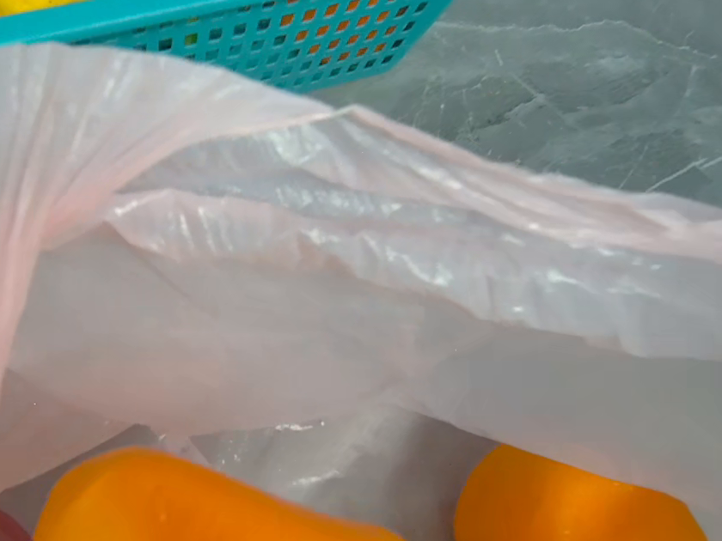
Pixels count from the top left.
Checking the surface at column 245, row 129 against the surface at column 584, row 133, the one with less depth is the surface at column 245, row 129.
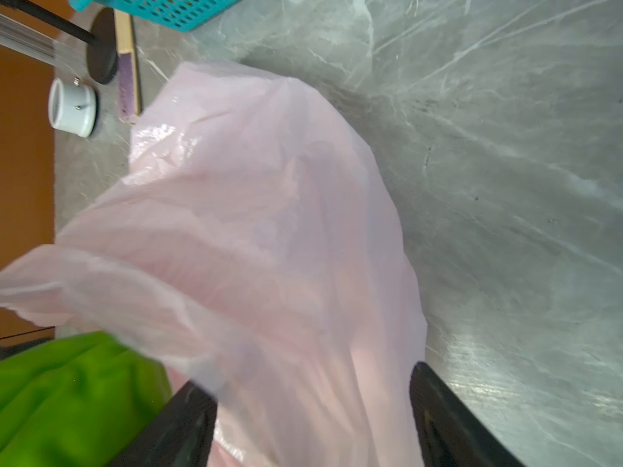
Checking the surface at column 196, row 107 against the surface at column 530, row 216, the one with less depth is the surface at column 530, row 216.
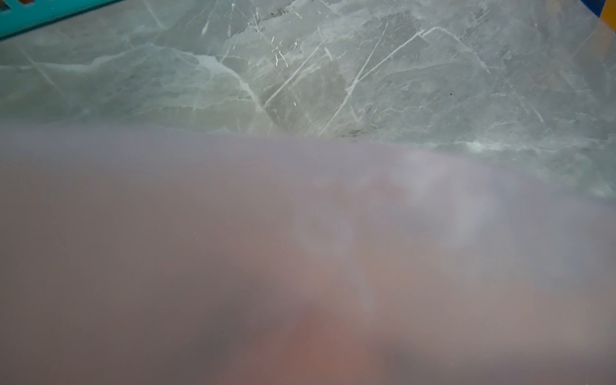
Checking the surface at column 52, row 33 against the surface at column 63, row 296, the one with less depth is the surface at column 63, row 296.
